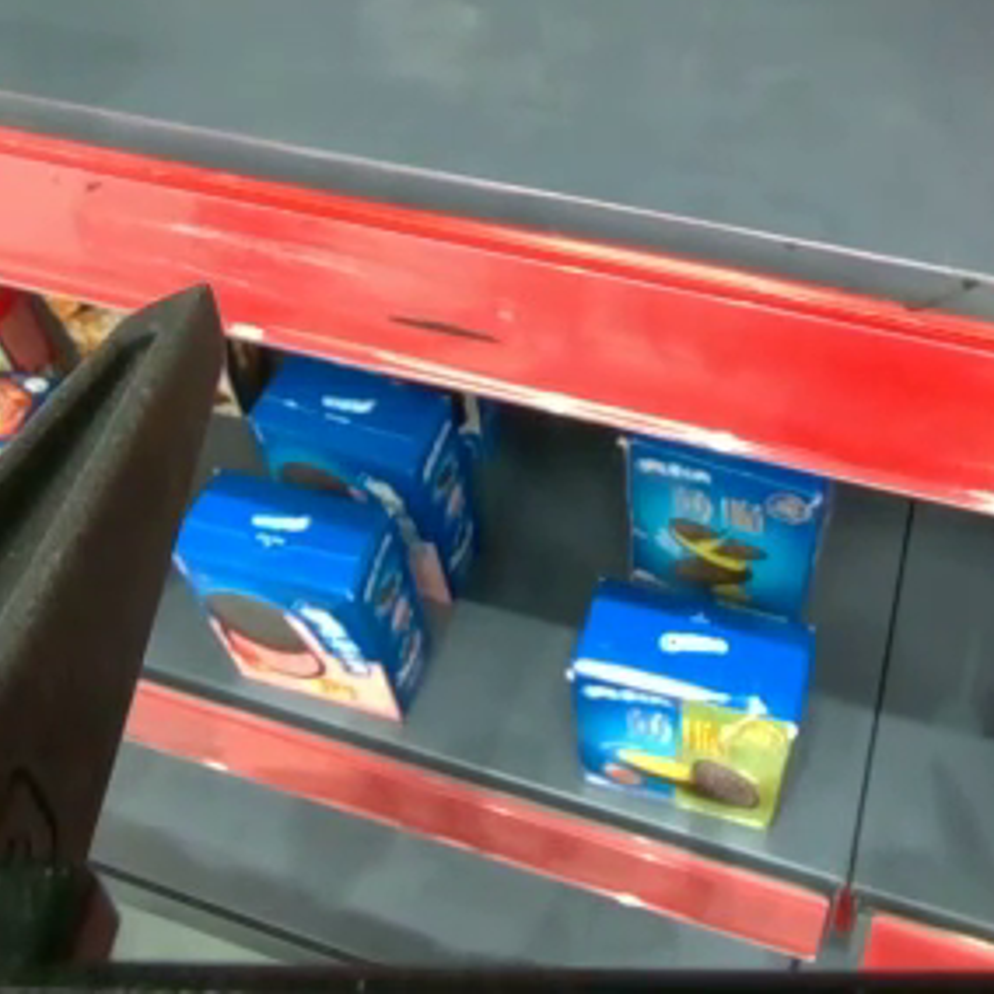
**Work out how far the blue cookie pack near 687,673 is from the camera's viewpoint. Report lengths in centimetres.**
Around 49.7 cm.

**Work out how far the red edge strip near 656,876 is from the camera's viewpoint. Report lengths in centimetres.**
Around 60.0 cm.

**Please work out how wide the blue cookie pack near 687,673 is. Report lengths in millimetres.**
Around 99 mm across.

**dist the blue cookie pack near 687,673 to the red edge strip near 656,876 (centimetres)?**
Around 17.0 cm, point to point.

